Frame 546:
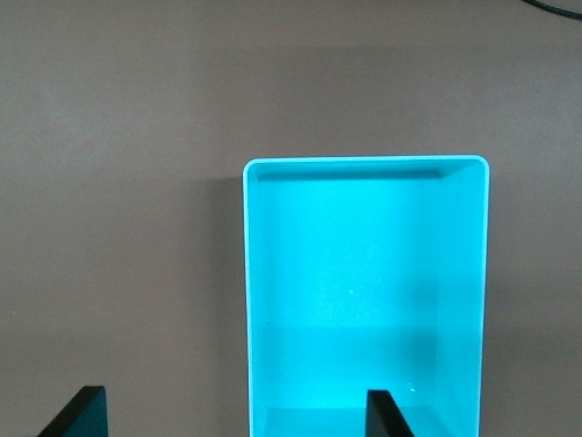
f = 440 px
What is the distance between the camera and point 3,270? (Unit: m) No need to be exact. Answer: ~0.53 m.
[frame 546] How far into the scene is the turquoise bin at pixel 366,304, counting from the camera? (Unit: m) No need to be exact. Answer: ~0.55 m.
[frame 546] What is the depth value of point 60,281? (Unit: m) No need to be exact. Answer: ~0.53 m.
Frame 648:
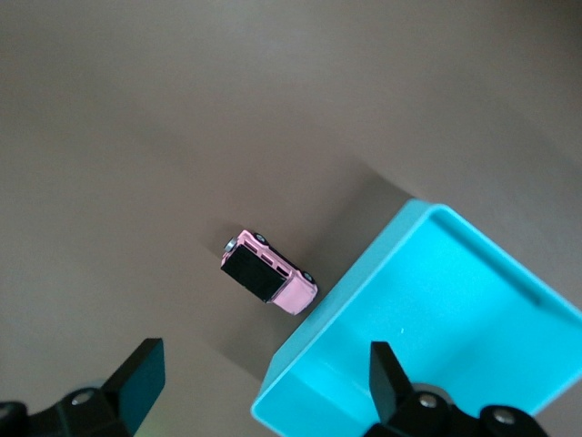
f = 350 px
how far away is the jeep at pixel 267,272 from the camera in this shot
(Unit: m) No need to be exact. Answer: ~0.42 m.
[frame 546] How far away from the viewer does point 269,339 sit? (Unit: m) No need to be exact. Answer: ~0.55 m.
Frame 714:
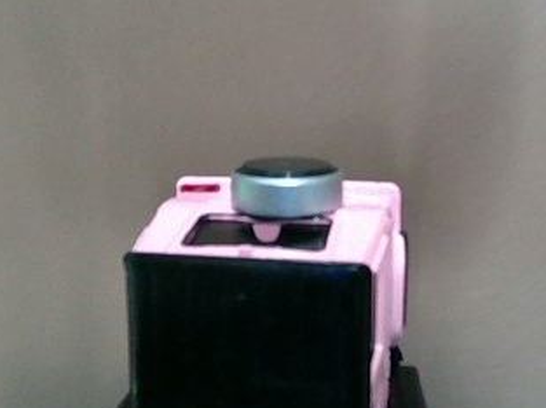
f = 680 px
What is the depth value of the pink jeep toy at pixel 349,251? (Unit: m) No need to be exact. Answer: ~0.11 m.
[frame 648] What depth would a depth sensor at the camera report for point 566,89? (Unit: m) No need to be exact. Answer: ~0.39 m.
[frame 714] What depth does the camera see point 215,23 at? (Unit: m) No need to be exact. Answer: ~0.17 m.
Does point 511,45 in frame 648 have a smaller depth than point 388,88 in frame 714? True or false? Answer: False.
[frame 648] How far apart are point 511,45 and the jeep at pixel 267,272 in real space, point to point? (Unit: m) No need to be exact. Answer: ~0.38 m.
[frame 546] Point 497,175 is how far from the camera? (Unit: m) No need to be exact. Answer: ~0.54 m.
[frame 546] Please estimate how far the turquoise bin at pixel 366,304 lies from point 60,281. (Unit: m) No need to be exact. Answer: ~0.38 m.
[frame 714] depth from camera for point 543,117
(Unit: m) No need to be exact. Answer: ~0.16 m.
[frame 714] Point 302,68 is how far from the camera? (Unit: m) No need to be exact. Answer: ~0.17 m.
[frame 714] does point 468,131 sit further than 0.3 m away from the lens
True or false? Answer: False.
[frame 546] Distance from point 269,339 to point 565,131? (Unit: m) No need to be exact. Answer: ~0.43 m.
